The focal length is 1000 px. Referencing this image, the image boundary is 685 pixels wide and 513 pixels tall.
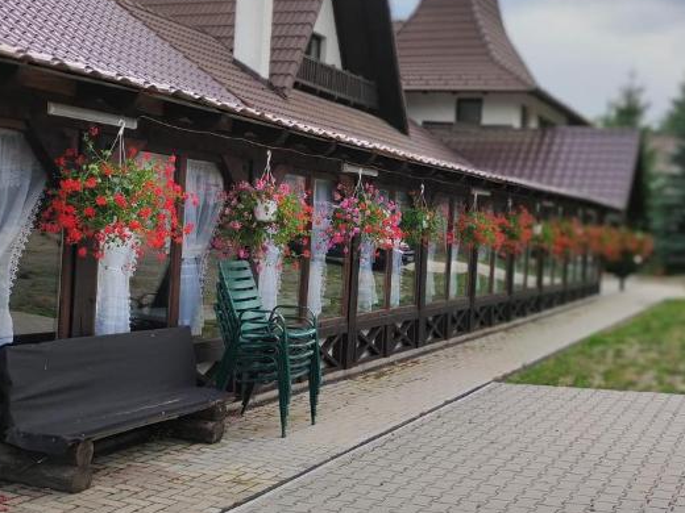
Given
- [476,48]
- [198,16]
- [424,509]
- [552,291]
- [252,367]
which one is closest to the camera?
[424,509]

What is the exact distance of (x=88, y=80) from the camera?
19.3 ft

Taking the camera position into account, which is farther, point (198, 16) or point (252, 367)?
point (198, 16)

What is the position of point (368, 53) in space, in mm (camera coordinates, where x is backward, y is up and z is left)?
(-15644, 3194, -406)

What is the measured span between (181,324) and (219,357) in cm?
53

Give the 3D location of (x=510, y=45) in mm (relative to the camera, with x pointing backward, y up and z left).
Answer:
(-27262, 5812, -4620)

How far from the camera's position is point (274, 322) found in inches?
312

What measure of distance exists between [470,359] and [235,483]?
681 cm

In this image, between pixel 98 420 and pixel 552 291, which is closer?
pixel 98 420

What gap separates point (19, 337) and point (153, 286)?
4.77 feet

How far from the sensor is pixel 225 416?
766 cm

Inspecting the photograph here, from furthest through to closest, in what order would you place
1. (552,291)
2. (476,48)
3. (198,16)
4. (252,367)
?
(476,48), (552,291), (198,16), (252,367)

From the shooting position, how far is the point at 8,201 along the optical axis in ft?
20.4

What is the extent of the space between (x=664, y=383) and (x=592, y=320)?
8024mm

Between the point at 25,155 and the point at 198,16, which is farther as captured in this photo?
the point at 198,16

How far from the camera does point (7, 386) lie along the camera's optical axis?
5841 mm

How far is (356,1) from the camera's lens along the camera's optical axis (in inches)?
597

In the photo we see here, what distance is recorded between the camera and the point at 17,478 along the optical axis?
5982 millimetres

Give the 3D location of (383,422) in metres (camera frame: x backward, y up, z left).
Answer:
(-8.27, -1.38, -0.34)

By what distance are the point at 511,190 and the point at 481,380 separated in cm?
560

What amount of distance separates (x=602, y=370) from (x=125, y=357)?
7.14 m

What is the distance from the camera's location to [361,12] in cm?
1532

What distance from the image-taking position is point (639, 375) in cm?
1194
